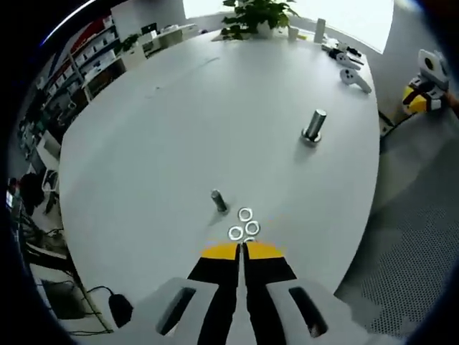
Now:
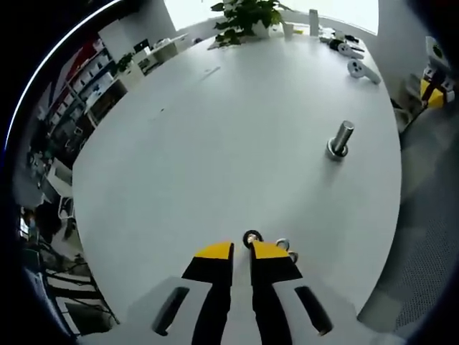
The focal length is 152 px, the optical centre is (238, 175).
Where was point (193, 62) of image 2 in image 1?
[195, 50]
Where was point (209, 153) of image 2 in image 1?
[194, 130]
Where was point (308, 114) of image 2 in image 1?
[292, 108]
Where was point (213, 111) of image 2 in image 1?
[204, 95]
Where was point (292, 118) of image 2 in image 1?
[276, 109]
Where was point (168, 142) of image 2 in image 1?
[159, 118]
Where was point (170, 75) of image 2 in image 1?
[171, 60]
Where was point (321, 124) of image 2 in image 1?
[303, 118]
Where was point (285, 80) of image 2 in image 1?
[276, 77]
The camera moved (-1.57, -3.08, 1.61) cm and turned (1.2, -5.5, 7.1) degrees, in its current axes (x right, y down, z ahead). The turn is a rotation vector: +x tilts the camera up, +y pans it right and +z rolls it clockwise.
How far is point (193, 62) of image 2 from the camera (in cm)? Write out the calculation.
Same point in image 1: (195, 50)
Lens distortion: too large to triangulate
Estimated depth ≈ 54.7 cm
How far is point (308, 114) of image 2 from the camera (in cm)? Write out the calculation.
Same point in image 1: (292, 108)
Lens distortion: too large to triangulate
Estimated depth ≈ 26.1 cm
